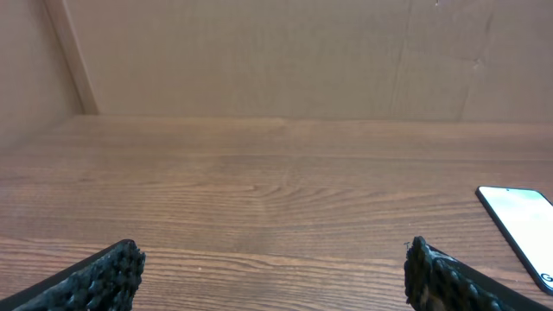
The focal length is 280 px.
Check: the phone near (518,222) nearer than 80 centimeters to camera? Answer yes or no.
Yes
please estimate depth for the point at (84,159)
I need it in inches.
19 inches
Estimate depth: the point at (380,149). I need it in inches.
19 inches
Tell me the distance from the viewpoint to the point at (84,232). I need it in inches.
13 inches
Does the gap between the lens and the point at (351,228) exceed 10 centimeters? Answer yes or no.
Yes
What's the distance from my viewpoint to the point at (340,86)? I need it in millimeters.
584 millimeters
